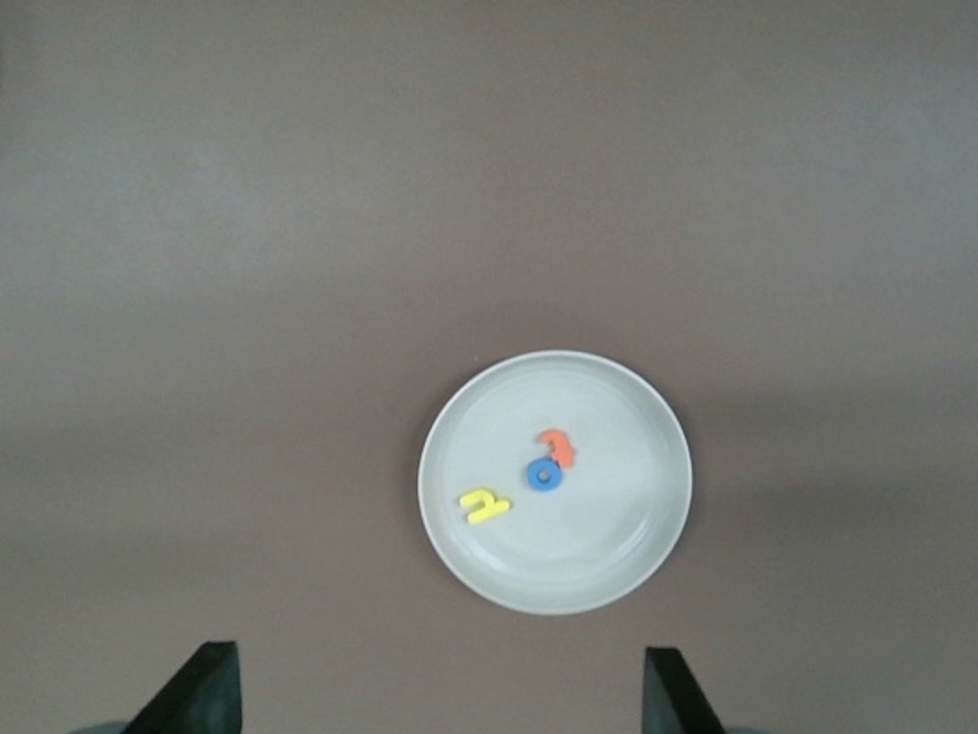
Left or right: which way must the jaws travel to line up with the beige plate at (x=614, y=535)? right
What's the approach-axis offset to the beige plate at (x=614, y=535) from the fingertips? 355 mm
